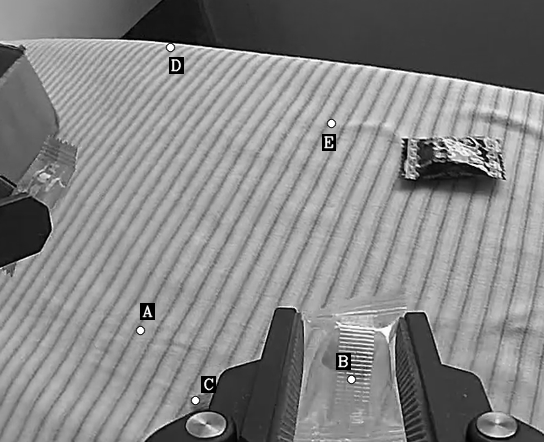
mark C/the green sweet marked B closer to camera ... The green sweet marked B.
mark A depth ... 229 mm.
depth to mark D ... 372 mm.
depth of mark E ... 285 mm.
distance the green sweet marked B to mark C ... 104 mm.
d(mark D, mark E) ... 160 mm.
